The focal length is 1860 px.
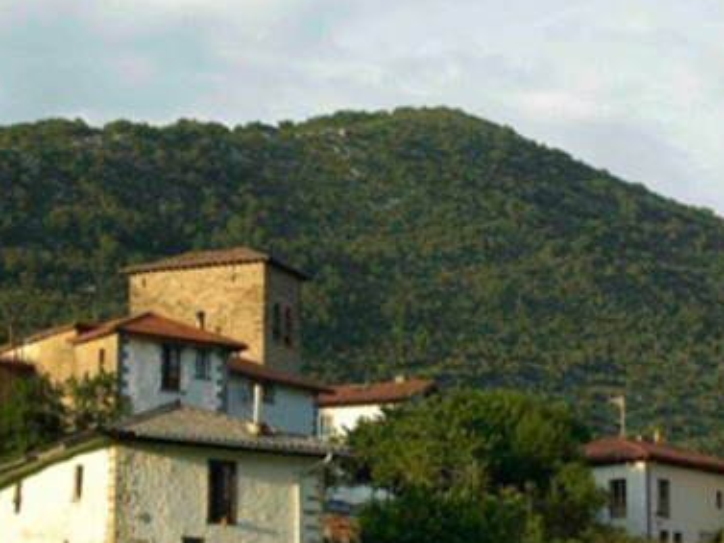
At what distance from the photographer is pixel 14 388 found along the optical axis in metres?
62.4

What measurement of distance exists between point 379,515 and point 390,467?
13816 mm

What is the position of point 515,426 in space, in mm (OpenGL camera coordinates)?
(6283, -6372, -75929)

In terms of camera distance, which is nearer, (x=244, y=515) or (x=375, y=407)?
(x=244, y=515)

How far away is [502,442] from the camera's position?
2875 inches

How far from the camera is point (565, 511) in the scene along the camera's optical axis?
67573 millimetres

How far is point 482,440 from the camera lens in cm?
6961

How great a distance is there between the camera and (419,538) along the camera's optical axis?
2025 inches

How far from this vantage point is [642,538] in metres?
74.7

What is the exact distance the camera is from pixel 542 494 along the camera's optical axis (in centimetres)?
7164

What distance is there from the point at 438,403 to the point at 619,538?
11293 millimetres

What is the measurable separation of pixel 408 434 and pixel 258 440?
71.6 ft

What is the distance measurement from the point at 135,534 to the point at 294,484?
14.5 ft

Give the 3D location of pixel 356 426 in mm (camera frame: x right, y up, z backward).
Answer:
(-225, -5951, -71225)

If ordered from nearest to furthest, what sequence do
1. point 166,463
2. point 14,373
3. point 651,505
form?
point 166,463 → point 14,373 → point 651,505

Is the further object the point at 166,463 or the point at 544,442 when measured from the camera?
the point at 544,442

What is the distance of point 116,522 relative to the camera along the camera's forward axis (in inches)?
1740

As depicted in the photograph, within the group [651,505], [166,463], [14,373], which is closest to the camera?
[166,463]

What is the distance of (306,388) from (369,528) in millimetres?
23211

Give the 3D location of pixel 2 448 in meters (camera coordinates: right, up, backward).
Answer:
(-11.17, -5.54, -58.94)

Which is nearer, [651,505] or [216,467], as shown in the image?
[216,467]

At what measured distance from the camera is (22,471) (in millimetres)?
48423

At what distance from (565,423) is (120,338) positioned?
2093 centimetres
